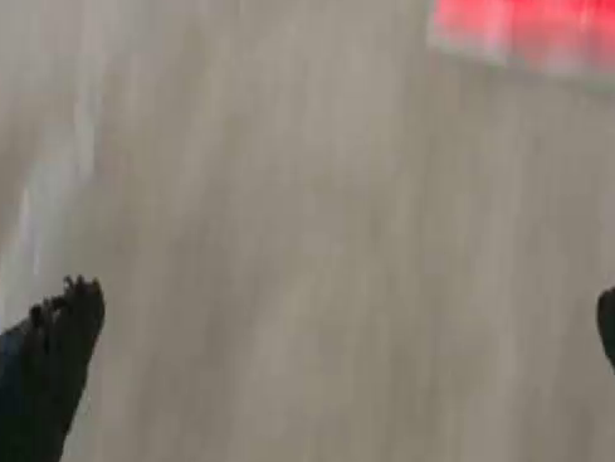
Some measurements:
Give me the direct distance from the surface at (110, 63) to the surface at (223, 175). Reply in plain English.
Around 0.133 m.
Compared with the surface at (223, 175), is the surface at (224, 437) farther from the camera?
Nope
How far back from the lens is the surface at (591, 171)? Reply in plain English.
That's 0.414 m.
